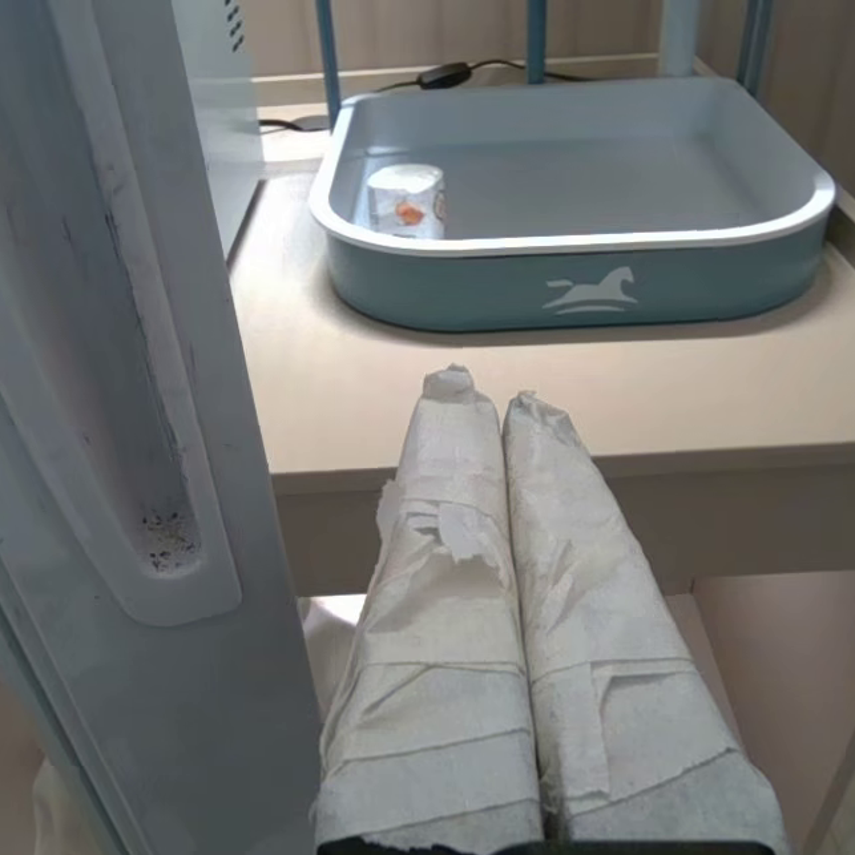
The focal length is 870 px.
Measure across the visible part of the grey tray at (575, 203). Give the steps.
Real span ≈ 33.1 cm
Edge pixels: (314, 216), (834, 192)
Span in pixels = √((834 − 314)² + (216 − 192)²) = 521 px
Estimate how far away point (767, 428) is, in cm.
45.4
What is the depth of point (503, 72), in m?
0.99
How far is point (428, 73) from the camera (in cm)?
94.4
